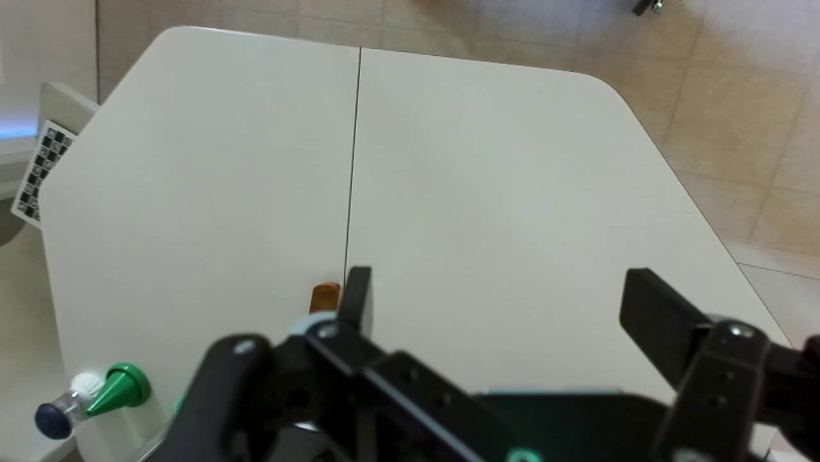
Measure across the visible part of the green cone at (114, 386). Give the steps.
Physical span: about 6.1 cm
Edge pixels: (110, 367), (120, 407)
Apparent span = sqrt((120 - 110)^2 + (407 - 367)^2) = 41 px
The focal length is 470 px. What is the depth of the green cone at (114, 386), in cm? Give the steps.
Distance = focal length * physical span / apparent span = 470 * 6.1 / 41 = 69.9 cm
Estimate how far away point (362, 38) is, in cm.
113.5
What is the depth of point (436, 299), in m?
0.511
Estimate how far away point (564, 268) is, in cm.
46.1
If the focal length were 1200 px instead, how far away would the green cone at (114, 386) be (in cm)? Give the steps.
Distance = focal length * physical span / apparent span = 1200 * 6.1 / 41 = 178.5 cm
